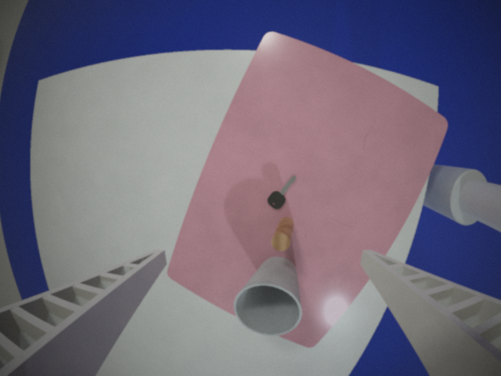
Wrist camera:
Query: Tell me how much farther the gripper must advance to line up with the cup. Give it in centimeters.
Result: Approx. 19.0 cm.
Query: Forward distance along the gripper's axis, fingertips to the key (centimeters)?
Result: 22.4 cm.
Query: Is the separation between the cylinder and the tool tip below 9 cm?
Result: no
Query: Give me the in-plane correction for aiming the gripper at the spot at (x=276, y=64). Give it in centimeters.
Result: Jog 1.9 cm to the right and 18.9 cm up.
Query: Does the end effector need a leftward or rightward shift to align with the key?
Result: Right!
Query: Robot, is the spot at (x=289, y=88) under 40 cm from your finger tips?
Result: yes
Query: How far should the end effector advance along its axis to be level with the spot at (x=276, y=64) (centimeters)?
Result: 22.8 cm forward.
